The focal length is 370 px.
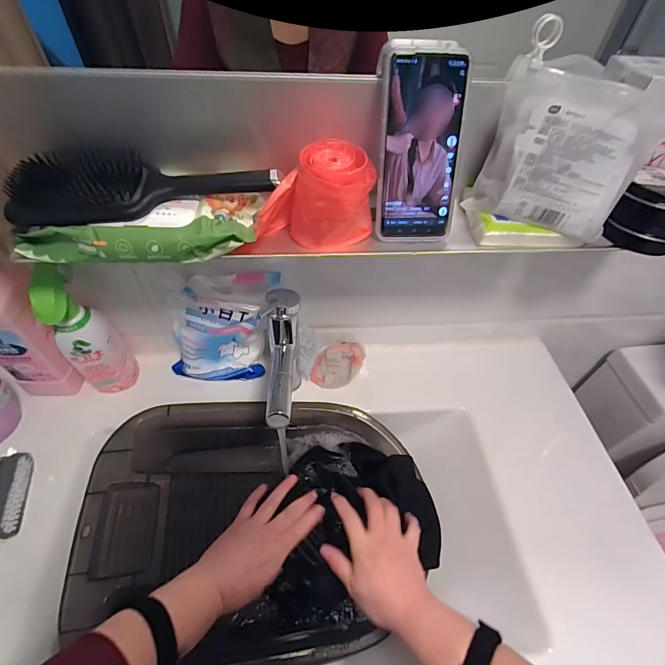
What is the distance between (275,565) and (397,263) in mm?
495

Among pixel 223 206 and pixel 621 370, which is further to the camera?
pixel 621 370

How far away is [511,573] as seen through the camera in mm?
481

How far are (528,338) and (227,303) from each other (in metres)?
0.588

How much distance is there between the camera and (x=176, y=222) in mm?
355

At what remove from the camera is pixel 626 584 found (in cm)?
53.5

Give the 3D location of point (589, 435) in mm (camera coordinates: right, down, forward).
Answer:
(428, 171, 615)

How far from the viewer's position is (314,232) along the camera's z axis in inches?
14.53

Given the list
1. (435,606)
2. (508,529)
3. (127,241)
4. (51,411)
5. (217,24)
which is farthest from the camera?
(217,24)

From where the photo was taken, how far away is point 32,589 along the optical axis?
45.2 centimetres

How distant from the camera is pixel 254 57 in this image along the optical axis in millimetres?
783

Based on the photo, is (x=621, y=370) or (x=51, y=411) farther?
(x=621, y=370)

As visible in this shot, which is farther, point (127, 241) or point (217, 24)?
point (217, 24)

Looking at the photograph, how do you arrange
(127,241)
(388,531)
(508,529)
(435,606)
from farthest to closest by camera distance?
(508,529) → (388,531) → (435,606) → (127,241)

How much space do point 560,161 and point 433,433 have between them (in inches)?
17.33

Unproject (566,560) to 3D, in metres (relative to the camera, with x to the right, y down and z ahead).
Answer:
(0.384, 0.375, 0.607)

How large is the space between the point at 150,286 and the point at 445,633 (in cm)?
55.4

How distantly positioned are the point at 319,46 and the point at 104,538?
968mm

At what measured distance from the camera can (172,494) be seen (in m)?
0.517

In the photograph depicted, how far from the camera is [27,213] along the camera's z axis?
0.356 m

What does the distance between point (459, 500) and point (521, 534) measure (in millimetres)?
212

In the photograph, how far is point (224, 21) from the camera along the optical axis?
28.98 inches

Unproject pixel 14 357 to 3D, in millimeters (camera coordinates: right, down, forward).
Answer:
(-456, 35, 530)
